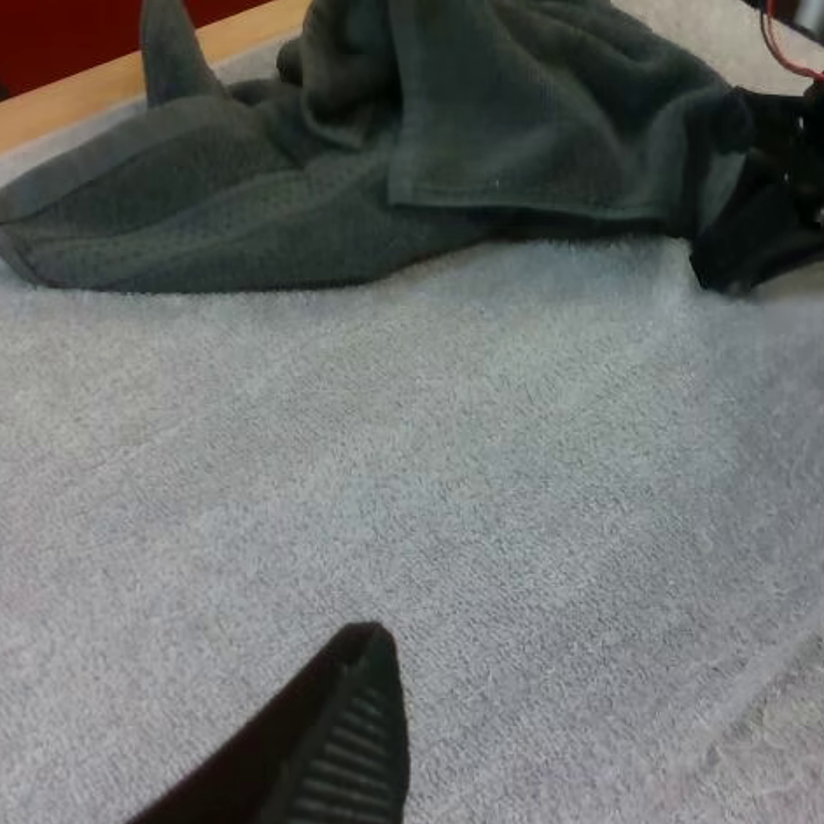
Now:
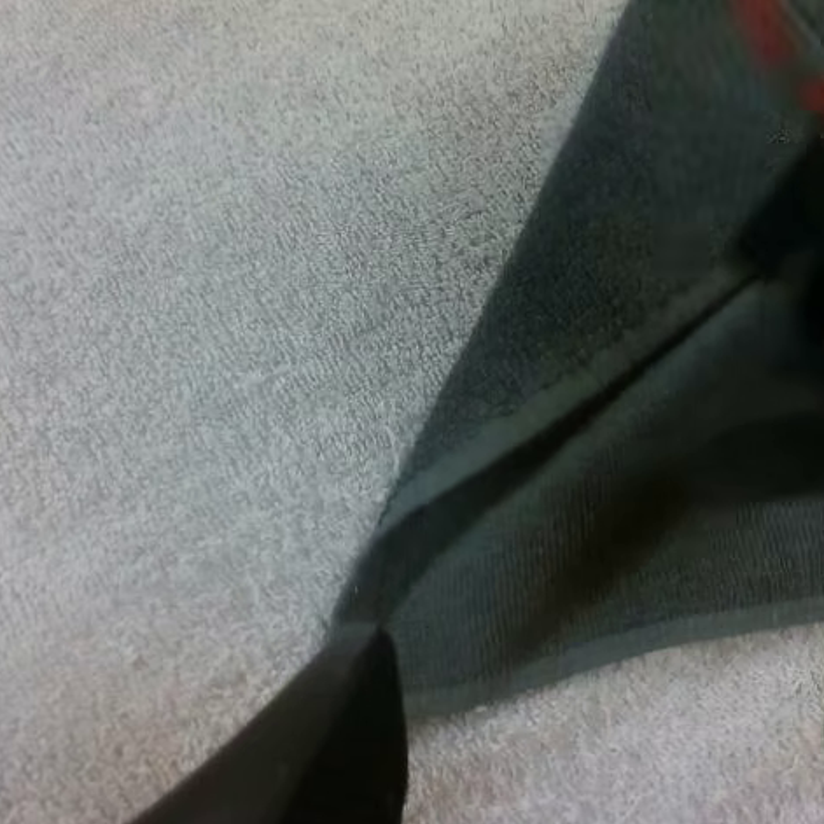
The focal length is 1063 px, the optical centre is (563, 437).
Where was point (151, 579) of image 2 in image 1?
out of view
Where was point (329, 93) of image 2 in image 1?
[211, 622]
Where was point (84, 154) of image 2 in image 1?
out of view
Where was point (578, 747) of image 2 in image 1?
out of view
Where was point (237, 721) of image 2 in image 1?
out of view
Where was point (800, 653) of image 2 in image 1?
out of view
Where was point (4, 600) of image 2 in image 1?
out of view
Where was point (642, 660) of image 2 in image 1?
out of view
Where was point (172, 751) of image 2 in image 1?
out of view
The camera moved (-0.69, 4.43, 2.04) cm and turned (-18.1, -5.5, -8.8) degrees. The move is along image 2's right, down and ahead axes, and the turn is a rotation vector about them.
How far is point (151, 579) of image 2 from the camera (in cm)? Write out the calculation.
In image 1: out of view, so can't triangulate
Depth by eye: about 30.8 cm
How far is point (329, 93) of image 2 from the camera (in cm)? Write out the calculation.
In image 1: (211, 622)
Lens distortion: small
With the camera's turn undone = (211, 622) rotated by (18.1, 5.5, 8.8) degrees = (323, 237)
Parallax in y = 237 - 93 = 144 px
Pixels from centre = 237 - 437 = -200 px
Depth = (focal length * move down - pixels from centre * move ahead) / parallax = (1063 * 4.43 - (-200) * 2.04) / 144 = (4709.09 - (-408)) / 144 = 5117.09 / 144 = 35.5 cm
